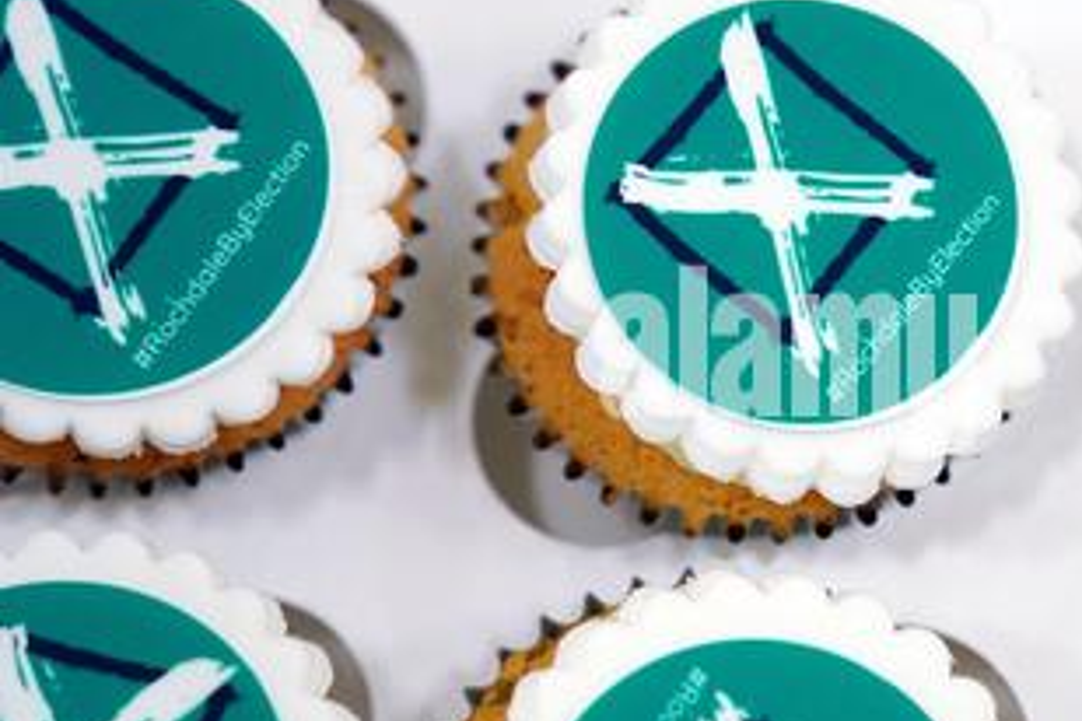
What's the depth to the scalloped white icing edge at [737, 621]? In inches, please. 12.8 inches
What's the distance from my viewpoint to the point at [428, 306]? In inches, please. 14.3 inches
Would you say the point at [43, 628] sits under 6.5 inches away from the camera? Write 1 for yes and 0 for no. 0
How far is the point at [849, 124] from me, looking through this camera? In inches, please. 13.2 inches
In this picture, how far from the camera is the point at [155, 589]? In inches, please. 12.8 inches
